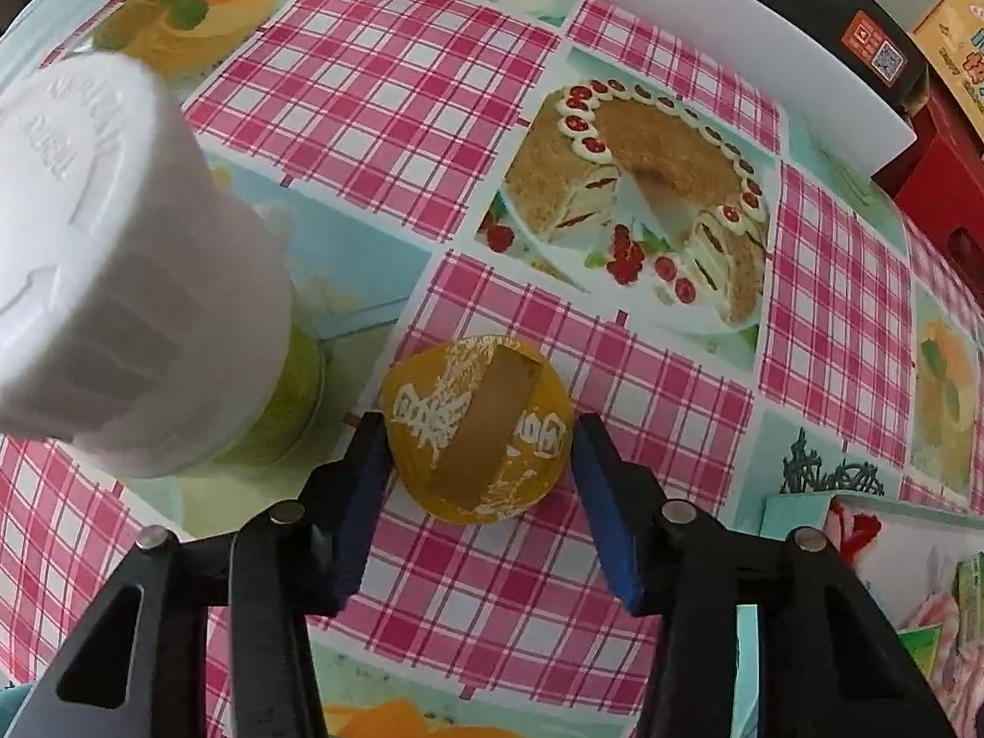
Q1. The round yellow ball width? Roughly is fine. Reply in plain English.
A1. That'd be about 0.05 m.

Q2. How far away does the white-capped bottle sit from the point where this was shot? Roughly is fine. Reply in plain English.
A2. It's 0.03 m away.

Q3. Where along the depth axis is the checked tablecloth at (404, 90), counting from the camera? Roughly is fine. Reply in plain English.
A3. Around 0.16 m.

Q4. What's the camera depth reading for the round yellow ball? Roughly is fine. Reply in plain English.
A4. Maybe 0.11 m.

